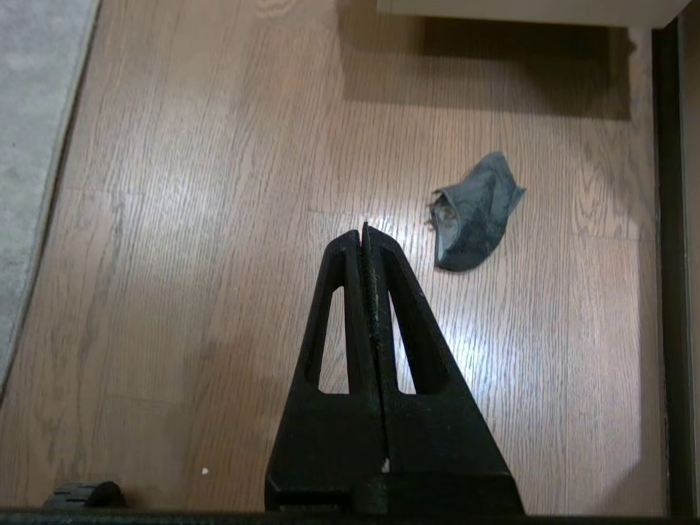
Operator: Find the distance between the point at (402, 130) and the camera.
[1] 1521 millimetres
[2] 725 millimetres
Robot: [2] 725 millimetres
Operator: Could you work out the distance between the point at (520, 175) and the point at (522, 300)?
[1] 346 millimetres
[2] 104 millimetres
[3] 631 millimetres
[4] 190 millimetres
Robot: [4] 190 millimetres
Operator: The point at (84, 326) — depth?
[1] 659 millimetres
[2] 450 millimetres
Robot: [1] 659 millimetres
